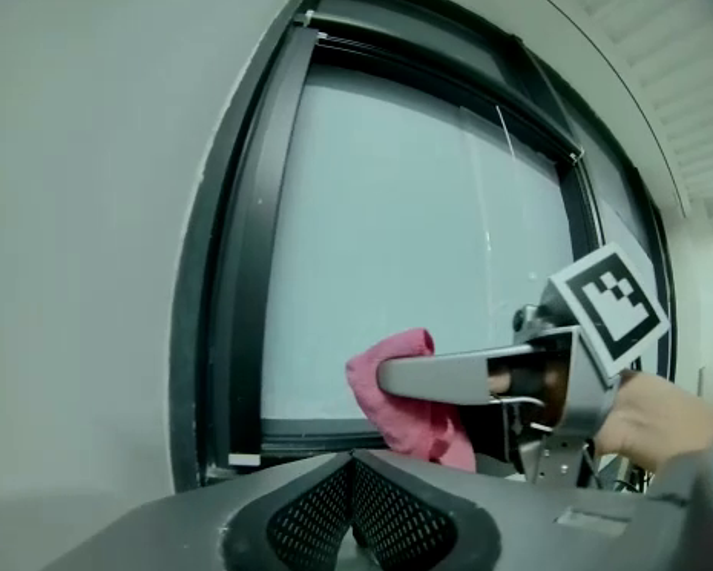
How far from pixel 503,330 is pixel 325,432?
A. 40 cm
B. 171 cm
C. 82 cm
D. 354 cm
A
I want to know how far pixel 503,330 is from the camera.
A. 43 cm
B. 76 cm
C. 134 cm
A
depth from camera for pixel 400,218
A. 40 cm
B. 23 cm
A
50 cm — is pixel 325,432 closer than that to the camera?
A. Yes
B. No
A
Estimate how far from the lens pixel 393,473 is.
A. 3 cm
B. 2 cm
C. 14 cm
D. 7 cm
D
How far is pixel 175,359 from where the picture was taken?
A. 18 cm
B. 35 cm
C. 10 cm
D. 5 cm
A
is the camera less than 10 cm away from pixel 255,329
A. No
B. Yes
A
Tell me the distance from the camera to pixel 187,132.
A. 20 cm
B. 87 cm
C. 9 cm
D. 41 cm
A
